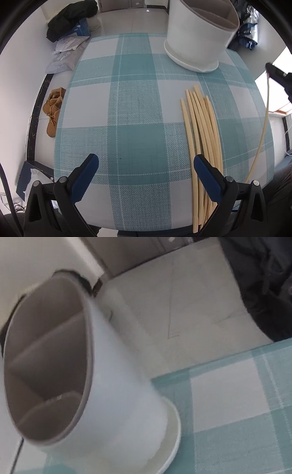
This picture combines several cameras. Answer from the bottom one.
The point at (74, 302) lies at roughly 0.197 metres from the camera.
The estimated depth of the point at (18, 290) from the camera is 1.445 metres.
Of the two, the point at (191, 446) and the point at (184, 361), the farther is the point at (184, 361).
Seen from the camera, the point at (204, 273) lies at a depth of 1.557 metres.
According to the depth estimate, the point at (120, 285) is 2.183 metres from the camera.
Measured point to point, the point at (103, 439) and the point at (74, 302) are 0.109 metres apart.
